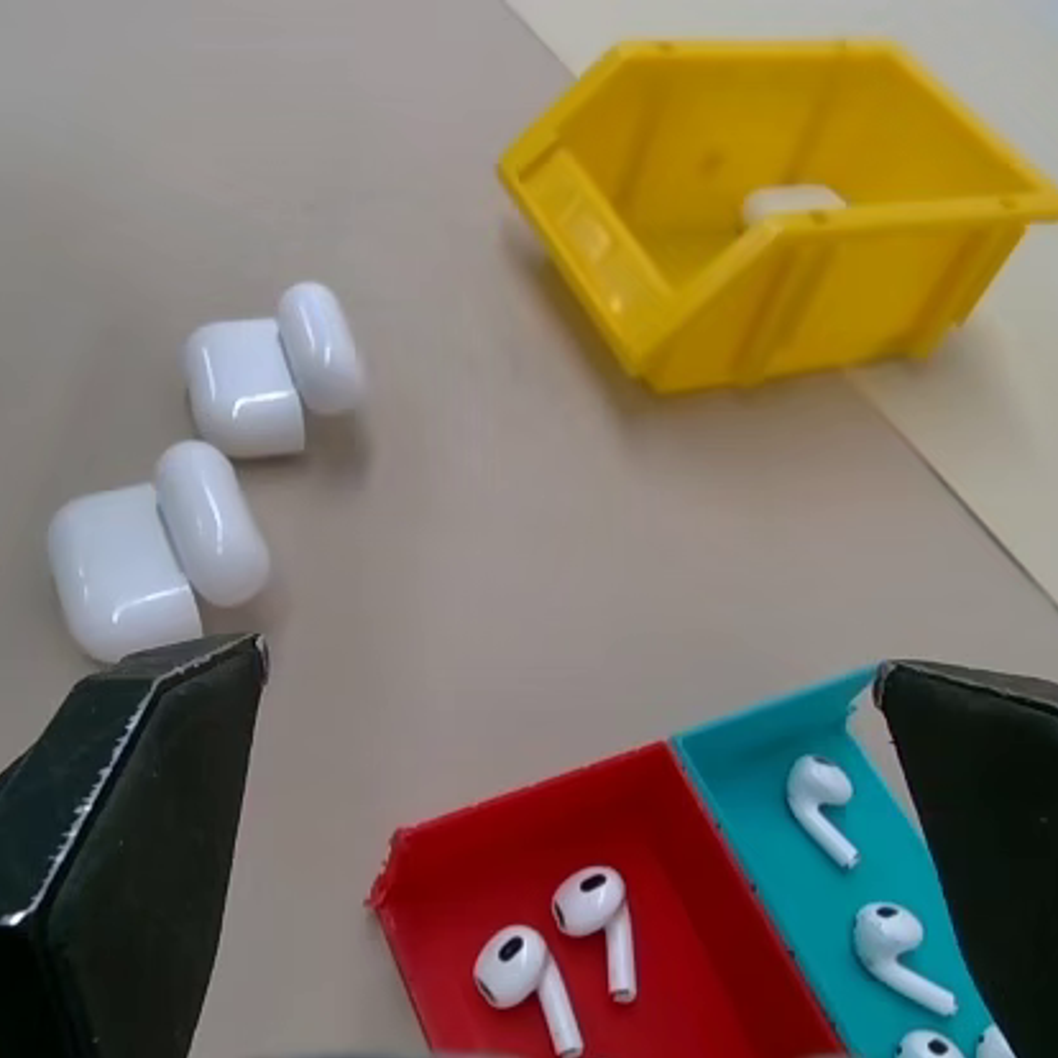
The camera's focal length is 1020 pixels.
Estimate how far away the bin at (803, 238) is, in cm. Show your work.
Real size ≈ 16.0 cm
Endpoints: (616, 47), (916, 354)
Apparent size = sqrt((916 - 616)^2 + (354 - 47)^2) = 429 px
Depth = focal length * real size / apparent size = 1020 * 16.0 / 429 = 38.0 cm
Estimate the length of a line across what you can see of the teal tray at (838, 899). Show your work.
Real size ≈ 8.6 cm
Endpoints: (771, 700), (891, 1056)
Apparent size = sqrt((891 - 771)^2 + (1056 - 700)^2) = 376 px
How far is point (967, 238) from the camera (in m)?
0.350
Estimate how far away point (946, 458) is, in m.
0.371
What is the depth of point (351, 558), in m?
0.289
